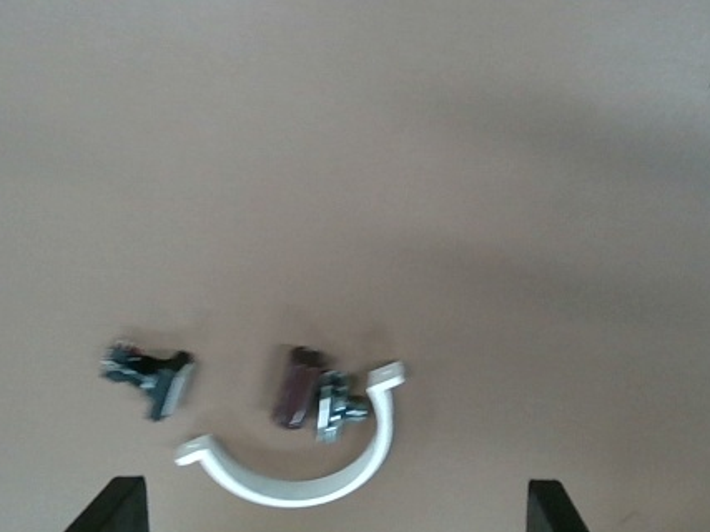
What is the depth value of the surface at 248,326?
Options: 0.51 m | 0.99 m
0.51 m
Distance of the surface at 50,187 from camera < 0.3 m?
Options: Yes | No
No
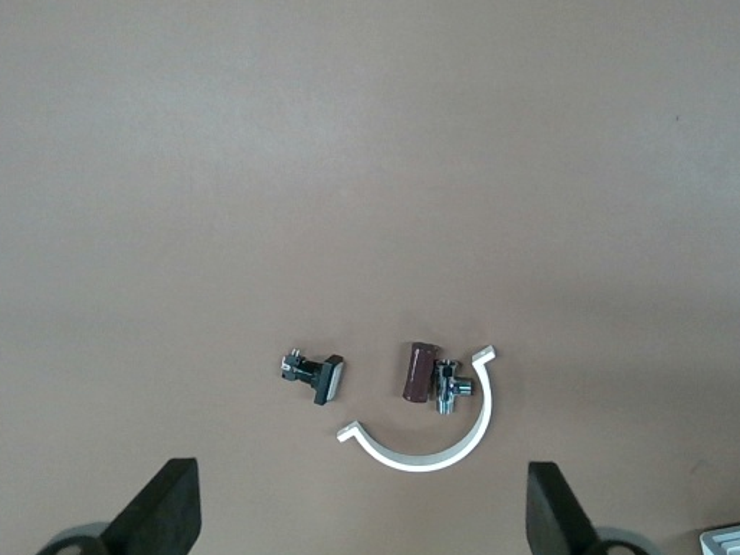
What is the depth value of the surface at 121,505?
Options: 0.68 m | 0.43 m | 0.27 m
0.68 m
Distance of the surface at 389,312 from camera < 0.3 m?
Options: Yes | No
No
